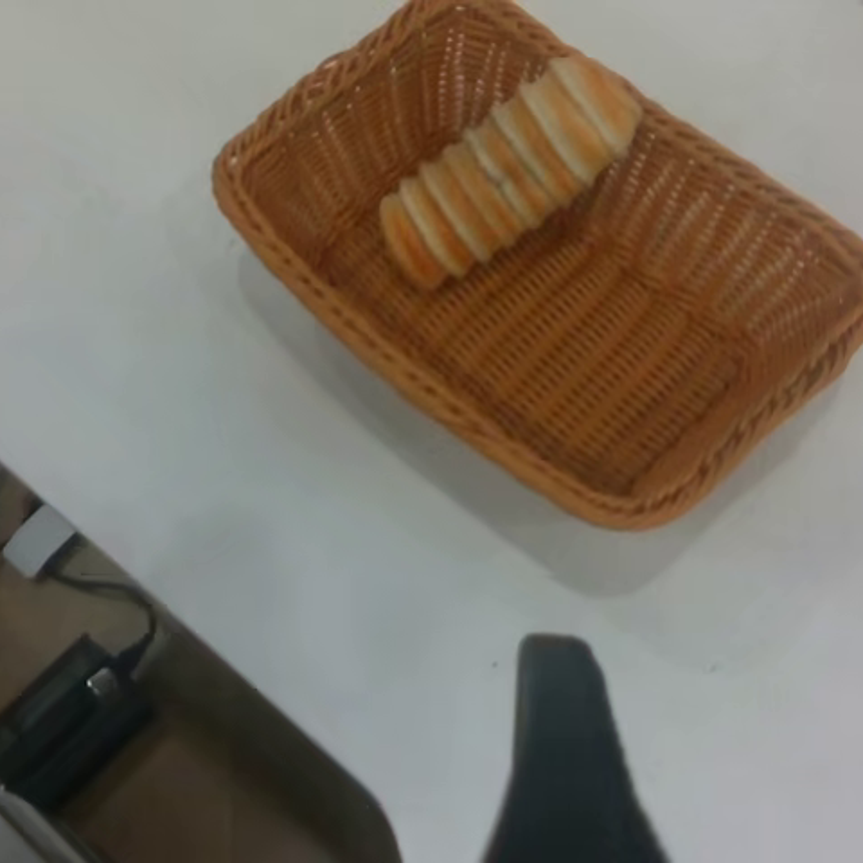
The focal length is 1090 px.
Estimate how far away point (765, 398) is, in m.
0.479
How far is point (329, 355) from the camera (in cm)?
60.0
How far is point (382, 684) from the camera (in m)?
0.522
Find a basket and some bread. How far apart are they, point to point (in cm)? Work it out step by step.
Basket: pixel (617, 358), depth ≈ 58.0 cm
Bread: pixel (538, 151), depth ≈ 54.7 cm
Gap in the image plane ≈ 11.1 cm
Depth gap = 58.0 − 54.7 = 3.3 cm
Straight-line distance = √(gap in the image plane² + depth gap²) = √(11.1² + 3.3²) = 11.6 cm
